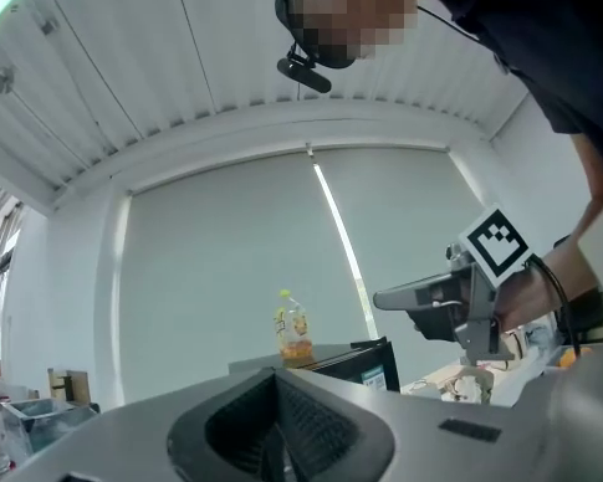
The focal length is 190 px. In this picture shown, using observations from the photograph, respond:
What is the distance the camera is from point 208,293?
3.536 ft

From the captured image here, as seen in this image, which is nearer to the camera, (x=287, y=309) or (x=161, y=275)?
(x=287, y=309)

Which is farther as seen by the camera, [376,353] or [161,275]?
[161,275]

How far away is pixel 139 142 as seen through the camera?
1.335m

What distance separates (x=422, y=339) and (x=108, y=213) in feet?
8.512

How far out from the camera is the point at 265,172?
1.565 metres

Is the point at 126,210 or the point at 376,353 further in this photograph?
the point at 126,210

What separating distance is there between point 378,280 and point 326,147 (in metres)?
1.275

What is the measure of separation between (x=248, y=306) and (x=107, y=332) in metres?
1.065

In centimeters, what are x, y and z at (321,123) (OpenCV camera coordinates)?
(20.4, -107.5, 164.7)

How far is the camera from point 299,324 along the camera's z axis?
0.485m

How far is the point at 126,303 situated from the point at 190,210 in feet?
2.940

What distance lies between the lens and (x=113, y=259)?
3.432 ft

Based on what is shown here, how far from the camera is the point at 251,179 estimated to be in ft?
4.987

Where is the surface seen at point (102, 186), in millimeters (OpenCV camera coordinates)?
(-1860, -635, 1217)

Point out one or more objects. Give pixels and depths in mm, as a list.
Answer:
- bottle (292, 327): 480 mm
- fridge (353, 362): 377 mm

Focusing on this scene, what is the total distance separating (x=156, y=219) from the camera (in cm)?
130.2

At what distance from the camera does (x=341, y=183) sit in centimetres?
156.9
